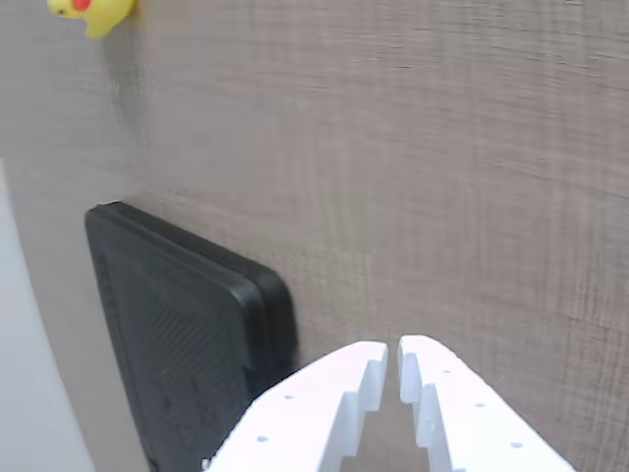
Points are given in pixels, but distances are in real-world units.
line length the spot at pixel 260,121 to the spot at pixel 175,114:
44 mm
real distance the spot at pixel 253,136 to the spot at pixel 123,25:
86 mm
